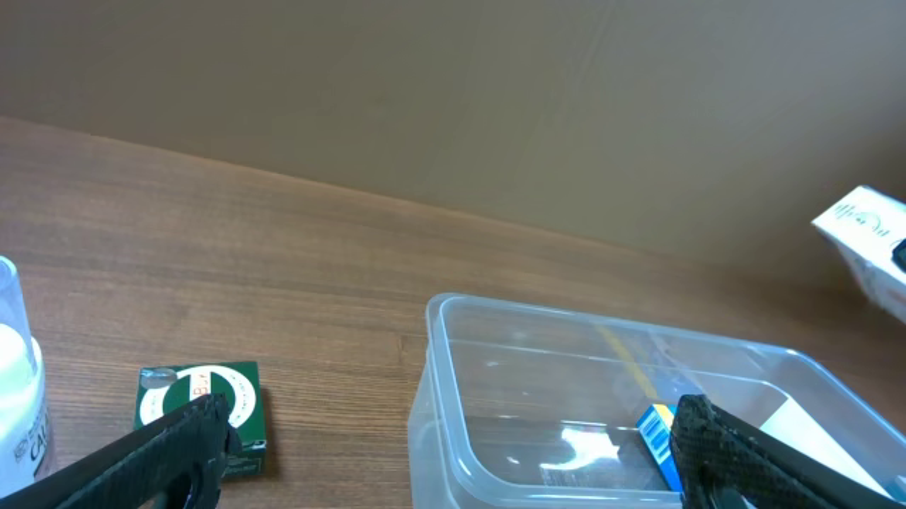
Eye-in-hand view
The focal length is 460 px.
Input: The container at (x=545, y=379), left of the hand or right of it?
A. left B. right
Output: B
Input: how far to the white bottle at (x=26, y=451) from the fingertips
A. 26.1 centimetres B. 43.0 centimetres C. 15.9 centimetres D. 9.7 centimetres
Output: C
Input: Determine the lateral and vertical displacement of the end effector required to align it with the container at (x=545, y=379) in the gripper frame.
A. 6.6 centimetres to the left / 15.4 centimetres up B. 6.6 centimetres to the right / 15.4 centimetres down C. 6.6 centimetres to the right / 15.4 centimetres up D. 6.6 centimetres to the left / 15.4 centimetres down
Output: B
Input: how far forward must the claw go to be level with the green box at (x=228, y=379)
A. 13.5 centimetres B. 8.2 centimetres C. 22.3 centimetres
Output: A
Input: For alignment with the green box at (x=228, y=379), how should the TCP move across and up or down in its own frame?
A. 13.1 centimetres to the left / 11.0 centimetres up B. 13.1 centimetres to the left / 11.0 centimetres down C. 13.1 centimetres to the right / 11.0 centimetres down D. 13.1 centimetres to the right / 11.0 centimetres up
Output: B
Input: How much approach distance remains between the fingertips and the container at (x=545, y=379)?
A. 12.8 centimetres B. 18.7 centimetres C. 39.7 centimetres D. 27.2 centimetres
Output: B
